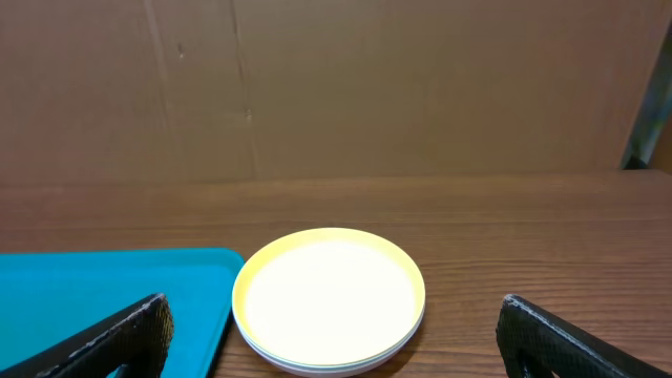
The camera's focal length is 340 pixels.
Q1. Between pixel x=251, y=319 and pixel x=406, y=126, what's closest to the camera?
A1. pixel x=251, y=319

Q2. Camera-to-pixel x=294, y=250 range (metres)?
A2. 0.400

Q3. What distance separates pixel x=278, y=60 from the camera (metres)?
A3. 0.562

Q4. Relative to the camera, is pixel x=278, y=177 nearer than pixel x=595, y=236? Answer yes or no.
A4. No.

